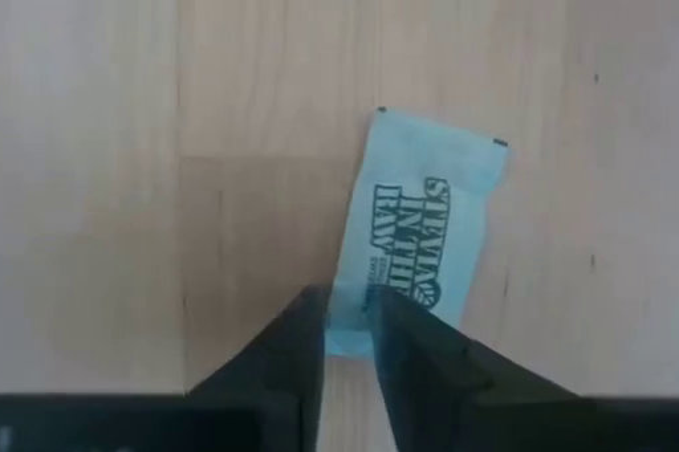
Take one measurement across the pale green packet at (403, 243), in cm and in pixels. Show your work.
Real size ≈ 3.2 cm
Endpoints: (345, 228), (477, 263)
Size in pixels = sqrt((477 - 345)^2 + (263 - 228)^2) = 137 px
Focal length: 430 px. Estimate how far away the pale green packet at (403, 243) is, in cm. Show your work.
Depth = focal length * real size / size in pixels = 430 * 3.2 / 137 = 10.0 cm
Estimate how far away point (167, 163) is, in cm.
9.0
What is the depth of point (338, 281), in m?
0.098
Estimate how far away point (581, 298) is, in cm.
10.4
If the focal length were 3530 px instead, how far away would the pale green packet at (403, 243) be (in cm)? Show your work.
Depth = focal length * real size / size in pixels = 3530 * 3.2 / 137 = 82.5 cm
